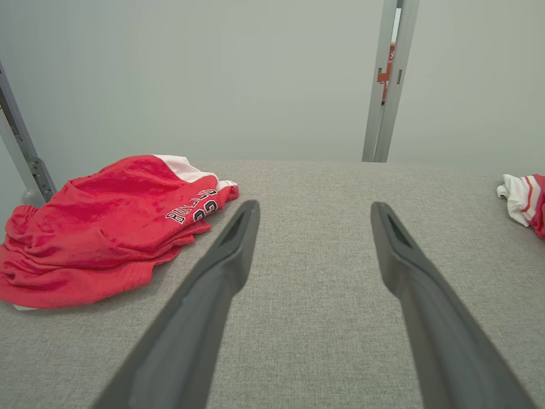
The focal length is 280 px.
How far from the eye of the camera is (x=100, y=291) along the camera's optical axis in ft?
0.78

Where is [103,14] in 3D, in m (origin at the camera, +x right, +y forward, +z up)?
(-0.396, 0.660, 0.446)

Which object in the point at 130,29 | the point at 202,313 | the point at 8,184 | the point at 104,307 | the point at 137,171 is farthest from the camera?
the point at 130,29

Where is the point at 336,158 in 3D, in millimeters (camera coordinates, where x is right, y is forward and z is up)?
(189, 798, 135)

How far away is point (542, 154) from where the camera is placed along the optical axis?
0.73 meters

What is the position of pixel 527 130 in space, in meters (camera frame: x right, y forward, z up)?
(0.735, 0.698, 0.212)

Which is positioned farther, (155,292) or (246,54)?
(246,54)

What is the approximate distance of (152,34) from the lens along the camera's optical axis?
673 millimetres

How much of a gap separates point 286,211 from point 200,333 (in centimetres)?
28.3

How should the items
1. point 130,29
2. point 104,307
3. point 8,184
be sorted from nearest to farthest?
point 104,307 < point 8,184 < point 130,29

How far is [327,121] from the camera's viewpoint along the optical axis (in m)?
0.74

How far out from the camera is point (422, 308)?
63 millimetres

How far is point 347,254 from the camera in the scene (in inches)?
10.96

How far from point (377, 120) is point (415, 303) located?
29.73 inches

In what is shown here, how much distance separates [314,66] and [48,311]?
2.222ft

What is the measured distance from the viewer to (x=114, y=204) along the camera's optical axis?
0.36 meters

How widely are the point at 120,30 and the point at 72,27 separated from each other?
11.7 cm

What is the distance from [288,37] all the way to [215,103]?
0.25 meters

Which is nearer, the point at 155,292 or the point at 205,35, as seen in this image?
the point at 155,292

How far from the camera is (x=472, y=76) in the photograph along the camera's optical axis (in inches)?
25.32

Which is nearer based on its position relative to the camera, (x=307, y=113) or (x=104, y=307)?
(x=104, y=307)

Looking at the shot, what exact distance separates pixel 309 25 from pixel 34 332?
71.1 cm

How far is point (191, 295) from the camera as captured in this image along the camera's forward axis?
0.07 meters
